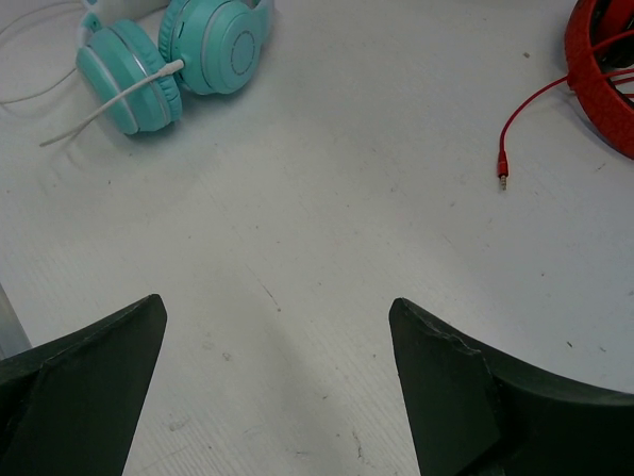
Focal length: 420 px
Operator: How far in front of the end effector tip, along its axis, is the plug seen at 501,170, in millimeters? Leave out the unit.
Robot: 185
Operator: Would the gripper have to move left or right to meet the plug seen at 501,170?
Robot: right
